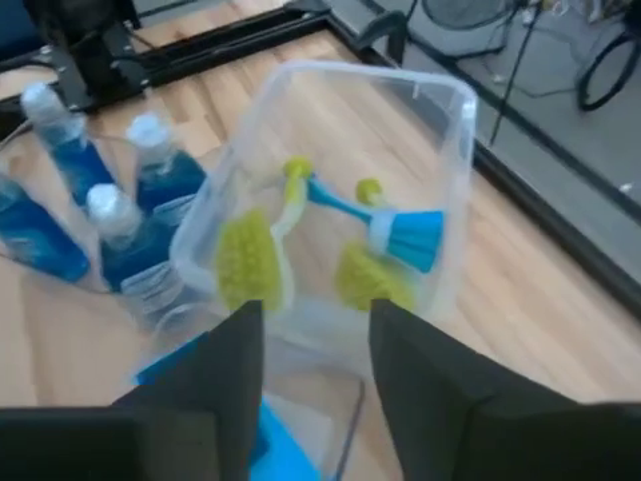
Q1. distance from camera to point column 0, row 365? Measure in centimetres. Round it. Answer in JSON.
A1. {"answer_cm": 39}

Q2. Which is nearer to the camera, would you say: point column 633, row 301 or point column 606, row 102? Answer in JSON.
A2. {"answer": "point column 633, row 301"}

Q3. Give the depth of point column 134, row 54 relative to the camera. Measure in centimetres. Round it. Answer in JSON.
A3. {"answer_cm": 63}

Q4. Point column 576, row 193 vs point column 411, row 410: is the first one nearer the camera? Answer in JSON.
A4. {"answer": false}

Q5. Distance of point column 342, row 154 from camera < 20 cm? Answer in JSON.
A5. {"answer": false}

